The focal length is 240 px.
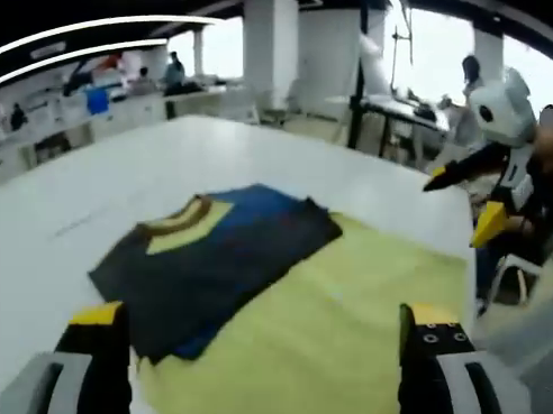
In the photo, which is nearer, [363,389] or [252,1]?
[363,389]

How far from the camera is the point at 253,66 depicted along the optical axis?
403.9cm

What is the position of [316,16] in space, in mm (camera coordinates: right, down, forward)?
(903, -3954, 3736)

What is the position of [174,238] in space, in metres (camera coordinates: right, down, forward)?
(-0.136, 0.042, 0.298)

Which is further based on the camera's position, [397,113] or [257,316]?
[397,113]

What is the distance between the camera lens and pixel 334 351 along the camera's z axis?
0.180 meters

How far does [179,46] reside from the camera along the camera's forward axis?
5050 millimetres

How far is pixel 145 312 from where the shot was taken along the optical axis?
0.196 m

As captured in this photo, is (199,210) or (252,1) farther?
(252,1)

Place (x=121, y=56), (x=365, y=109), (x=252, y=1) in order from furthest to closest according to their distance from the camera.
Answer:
(x=121, y=56), (x=252, y=1), (x=365, y=109)

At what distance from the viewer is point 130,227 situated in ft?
1.041

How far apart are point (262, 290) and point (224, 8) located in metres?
5.901

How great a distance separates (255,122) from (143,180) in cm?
230.6

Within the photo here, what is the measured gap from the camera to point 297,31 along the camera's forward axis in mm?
3740

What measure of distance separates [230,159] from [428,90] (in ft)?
13.736

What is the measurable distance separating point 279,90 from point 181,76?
195.3cm

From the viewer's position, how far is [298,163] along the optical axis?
55.6cm

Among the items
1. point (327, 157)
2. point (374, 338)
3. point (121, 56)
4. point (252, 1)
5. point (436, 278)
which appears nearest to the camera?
point (374, 338)

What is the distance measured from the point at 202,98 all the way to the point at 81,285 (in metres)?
2.944

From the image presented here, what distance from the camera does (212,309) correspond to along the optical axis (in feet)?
0.695

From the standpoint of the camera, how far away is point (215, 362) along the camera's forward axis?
16.5 centimetres

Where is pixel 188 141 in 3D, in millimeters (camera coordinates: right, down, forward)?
(-274, -205, 691)

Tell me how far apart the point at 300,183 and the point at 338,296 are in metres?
0.270
